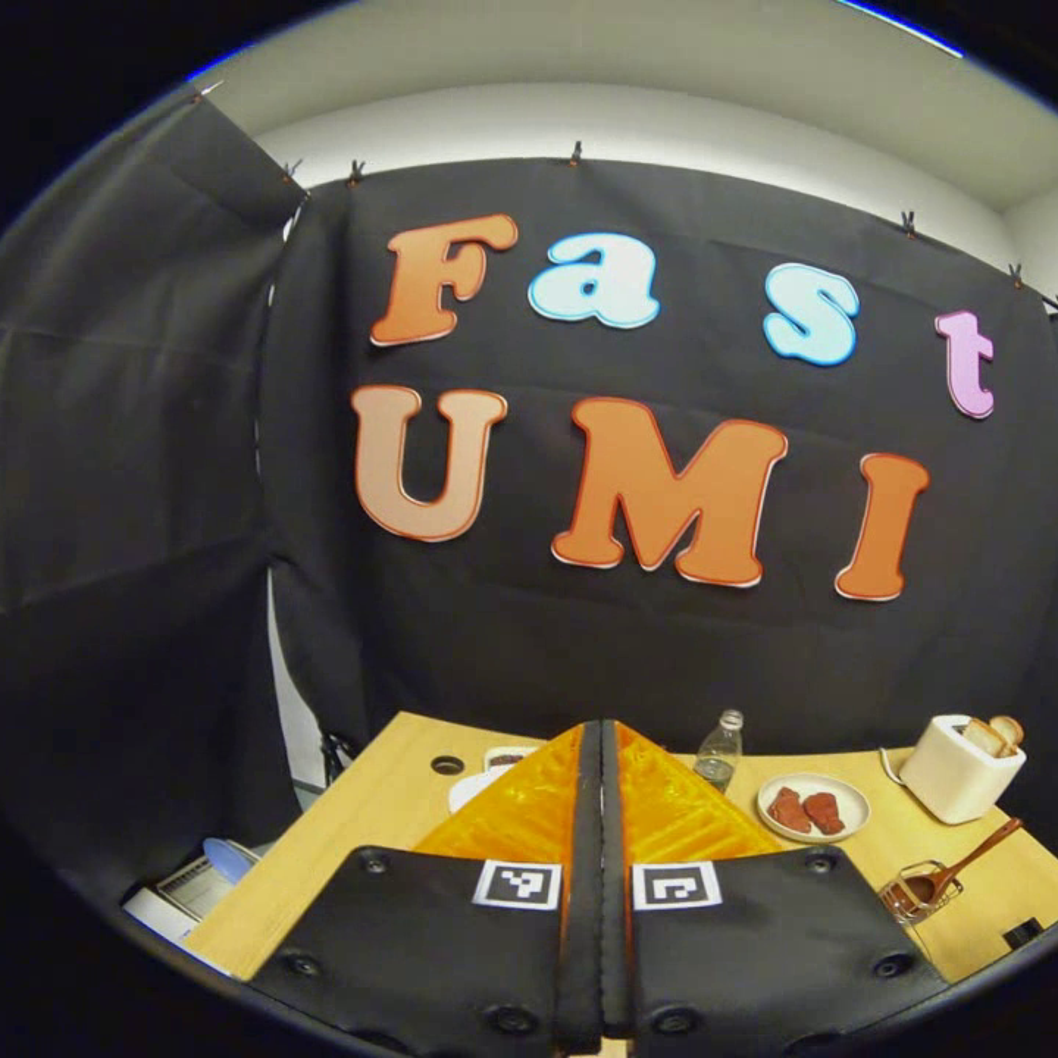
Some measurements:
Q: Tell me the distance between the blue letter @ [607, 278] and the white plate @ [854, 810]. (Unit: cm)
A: Approx. 112.5 cm
